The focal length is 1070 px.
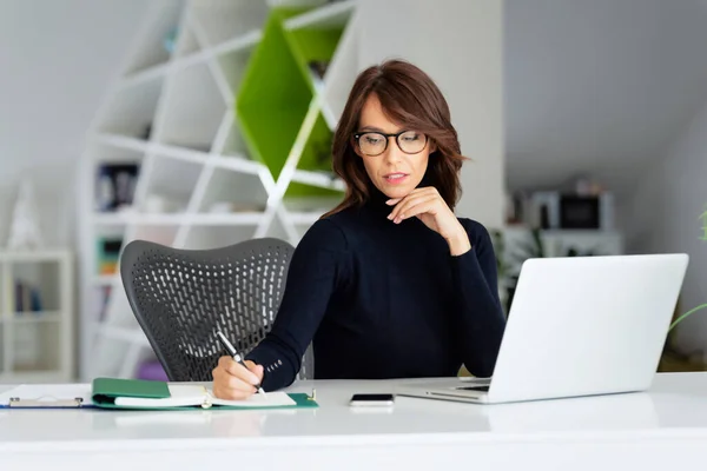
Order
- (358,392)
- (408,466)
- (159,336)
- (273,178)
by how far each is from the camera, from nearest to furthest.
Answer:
1. (408,466)
2. (358,392)
3. (159,336)
4. (273,178)

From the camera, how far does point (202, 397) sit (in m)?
1.67

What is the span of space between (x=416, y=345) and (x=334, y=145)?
17.1 inches

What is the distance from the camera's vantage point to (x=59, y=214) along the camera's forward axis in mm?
6746

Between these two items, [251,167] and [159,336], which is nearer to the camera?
[159,336]

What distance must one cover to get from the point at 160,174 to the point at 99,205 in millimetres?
479

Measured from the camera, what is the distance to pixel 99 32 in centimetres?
603

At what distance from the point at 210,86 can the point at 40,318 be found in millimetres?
1774

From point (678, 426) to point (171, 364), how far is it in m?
1.23

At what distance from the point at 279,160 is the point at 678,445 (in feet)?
14.0

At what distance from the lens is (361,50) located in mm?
4879

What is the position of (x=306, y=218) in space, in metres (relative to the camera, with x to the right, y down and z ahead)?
(-0.23, -0.09, 5.36)

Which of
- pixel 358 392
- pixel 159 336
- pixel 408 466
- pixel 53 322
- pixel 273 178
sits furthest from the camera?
pixel 53 322

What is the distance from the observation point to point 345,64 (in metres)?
5.06

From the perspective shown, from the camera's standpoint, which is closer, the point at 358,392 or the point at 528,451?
the point at 528,451

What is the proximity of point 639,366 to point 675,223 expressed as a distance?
17.6ft

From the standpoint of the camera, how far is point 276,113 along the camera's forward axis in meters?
5.70

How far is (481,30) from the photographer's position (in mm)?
4832

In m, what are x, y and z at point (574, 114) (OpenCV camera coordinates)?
(1.52, -0.83, 7.36)

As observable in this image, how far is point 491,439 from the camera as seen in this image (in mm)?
1404

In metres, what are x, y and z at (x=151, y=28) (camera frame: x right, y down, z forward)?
(-1.14, -1.16, 6.03)

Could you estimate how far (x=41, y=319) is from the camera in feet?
21.0
